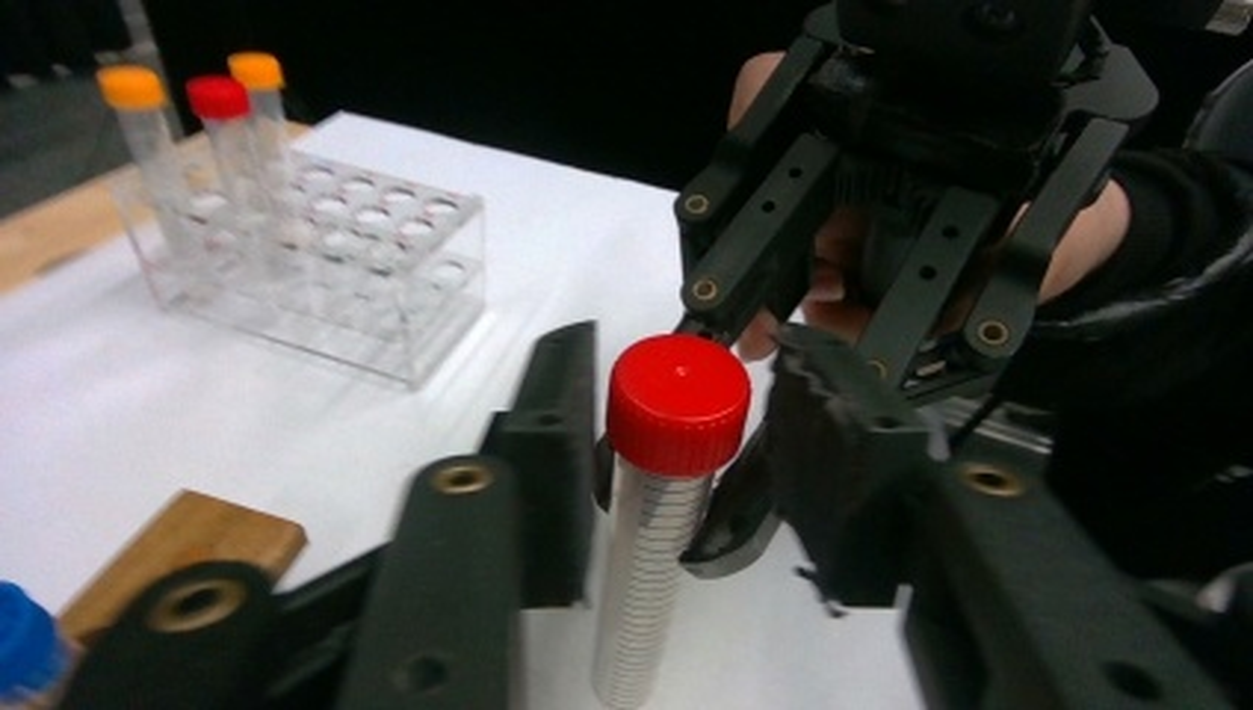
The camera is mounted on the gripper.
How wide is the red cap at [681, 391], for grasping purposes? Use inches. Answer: It's about 0.8 inches across.
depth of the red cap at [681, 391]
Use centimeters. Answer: I'd estimate 9.3 centimeters.
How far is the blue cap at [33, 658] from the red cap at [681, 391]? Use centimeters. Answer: Around 11.8 centimeters.
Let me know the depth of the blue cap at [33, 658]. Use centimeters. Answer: Roughly 10.8 centimeters.
